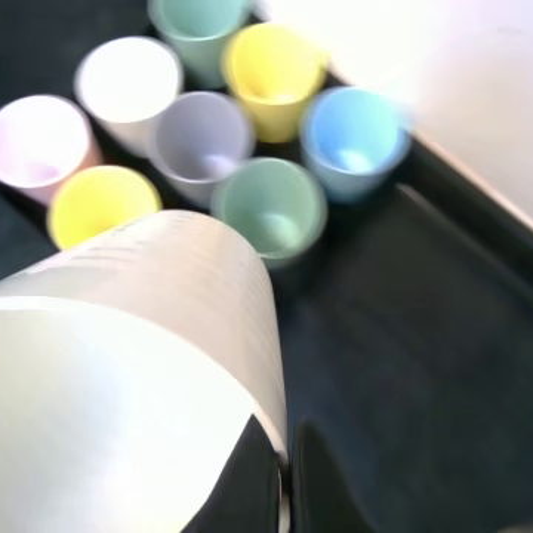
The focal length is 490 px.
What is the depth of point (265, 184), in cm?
37.0
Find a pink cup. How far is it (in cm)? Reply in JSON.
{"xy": [36, 142], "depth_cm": 38.0}
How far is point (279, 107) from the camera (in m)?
0.37
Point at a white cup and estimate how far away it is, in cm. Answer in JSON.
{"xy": [128, 80], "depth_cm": 38.1}
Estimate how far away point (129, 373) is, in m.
0.12
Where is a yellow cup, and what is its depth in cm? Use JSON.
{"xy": [273, 64], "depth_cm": 39.1}
